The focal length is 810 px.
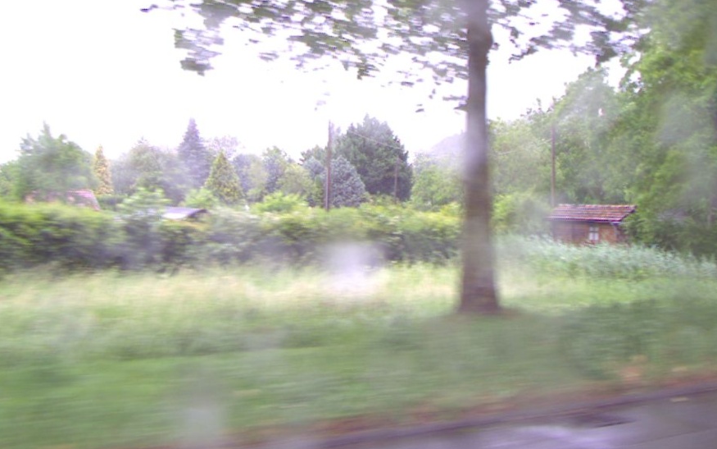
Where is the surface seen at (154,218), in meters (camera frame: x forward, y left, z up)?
(23.75, 6.06, 0.16)

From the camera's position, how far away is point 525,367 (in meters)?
7.45

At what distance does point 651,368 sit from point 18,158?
144ft

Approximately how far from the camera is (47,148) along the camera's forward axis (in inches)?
1813

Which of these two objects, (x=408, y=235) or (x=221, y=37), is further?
(x=408, y=235)

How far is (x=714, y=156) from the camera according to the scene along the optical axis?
112ft

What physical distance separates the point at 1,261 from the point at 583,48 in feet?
49.5

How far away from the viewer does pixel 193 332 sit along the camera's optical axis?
50.2 ft

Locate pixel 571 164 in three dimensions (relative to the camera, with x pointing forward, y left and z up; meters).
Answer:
(79.53, -20.78, 5.63)

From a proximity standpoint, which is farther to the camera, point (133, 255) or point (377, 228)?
point (377, 228)

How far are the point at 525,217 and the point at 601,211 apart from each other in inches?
164

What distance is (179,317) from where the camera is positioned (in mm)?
15510

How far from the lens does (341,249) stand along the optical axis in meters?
29.1

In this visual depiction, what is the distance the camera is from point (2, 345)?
13.5m

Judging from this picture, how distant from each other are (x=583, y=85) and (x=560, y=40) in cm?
2411

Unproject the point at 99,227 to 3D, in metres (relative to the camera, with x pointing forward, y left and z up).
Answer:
(22.80, 7.39, -0.09)

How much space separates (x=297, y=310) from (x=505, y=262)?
12.3m

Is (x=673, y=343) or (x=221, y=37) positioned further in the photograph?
(x=221, y=37)

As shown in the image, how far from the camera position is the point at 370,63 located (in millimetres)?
18781

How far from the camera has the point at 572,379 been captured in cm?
724

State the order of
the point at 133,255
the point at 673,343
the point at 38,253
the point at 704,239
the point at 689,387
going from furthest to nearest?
the point at 704,239 → the point at 133,255 → the point at 38,253 → the point at 673,343 → the point at 689,387

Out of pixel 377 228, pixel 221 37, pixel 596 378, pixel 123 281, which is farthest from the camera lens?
pixel 377 228

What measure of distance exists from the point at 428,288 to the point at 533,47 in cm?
855
